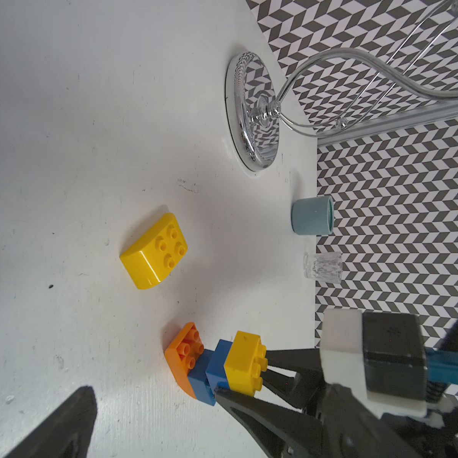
| lateral gap from the gripper to the orange oblong brick near (184, 350) (inches) | left by 0.4 |
| the small blue brick near (214, 371) depth (inches) | 8.7 |
| side offset from the gripper to the small blue brick near (214, 371) (inches) | right by 0.7 |
| forward gap from the jaw tips along the approach axis to the orange oblong brick near (184, 350) (inches) | 4.3 |
